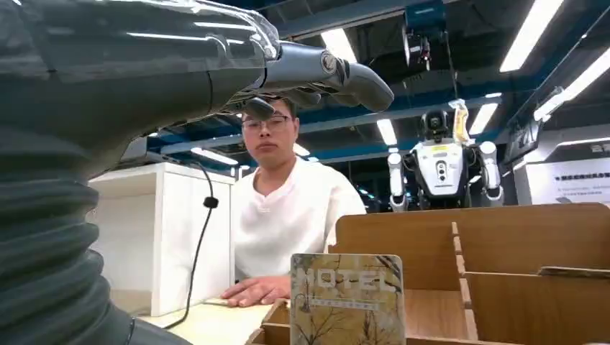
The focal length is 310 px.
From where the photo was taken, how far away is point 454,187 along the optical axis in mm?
1124

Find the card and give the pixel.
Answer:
(347, 297)

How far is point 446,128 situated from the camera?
3.979 feet

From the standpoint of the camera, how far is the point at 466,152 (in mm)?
1145
